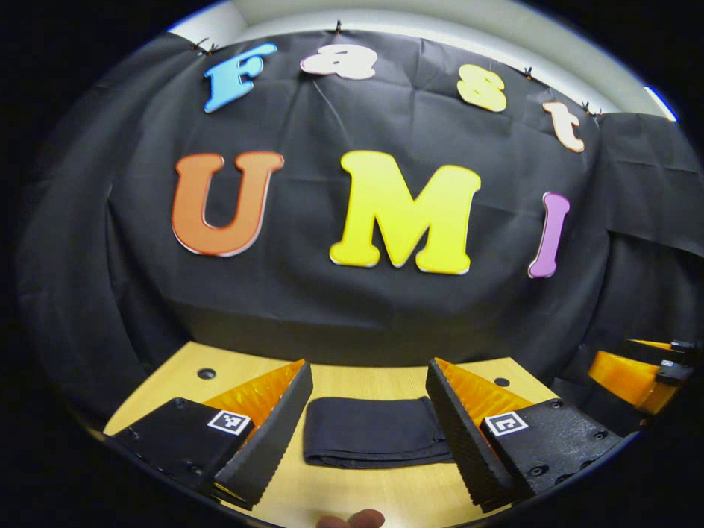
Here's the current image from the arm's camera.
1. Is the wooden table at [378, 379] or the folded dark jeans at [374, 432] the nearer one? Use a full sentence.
Out of the wooden table at [378, 379] and the folded dark jeans at [374, 432], closest to the camera is the folded dark jeans.
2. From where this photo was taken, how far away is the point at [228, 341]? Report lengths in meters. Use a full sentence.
From the viewpoint of this photo, the point at [228, 341] is 0.630 m away.
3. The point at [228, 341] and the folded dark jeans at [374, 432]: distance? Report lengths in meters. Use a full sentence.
The point at [228, 341] and the folded dark jeans at [374, 432] are 0.506 m apart.
